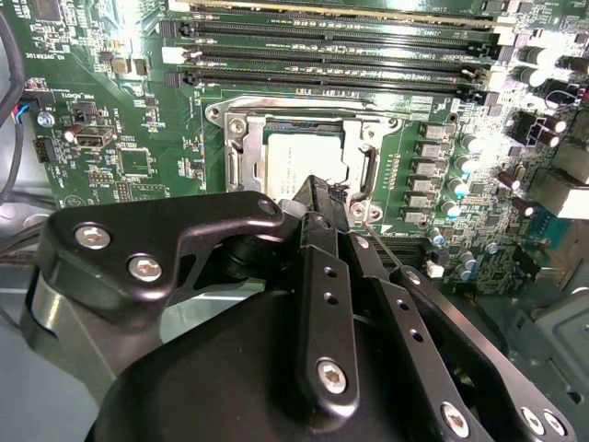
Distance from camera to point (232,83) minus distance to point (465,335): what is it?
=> 8.3 cm
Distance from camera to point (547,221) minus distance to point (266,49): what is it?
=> 4.8 cm
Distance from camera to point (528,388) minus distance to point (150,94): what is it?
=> -9.9 cm
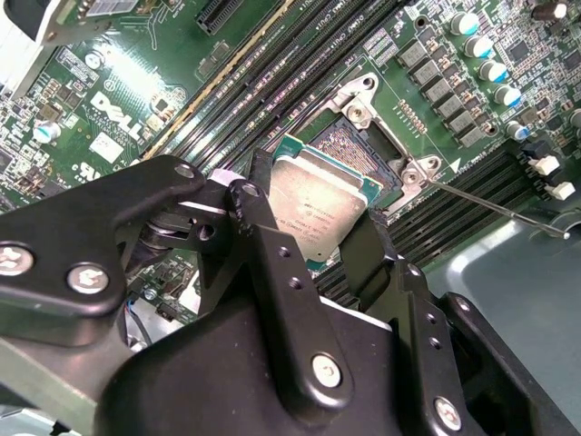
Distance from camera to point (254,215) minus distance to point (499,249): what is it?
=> -10.7 cm
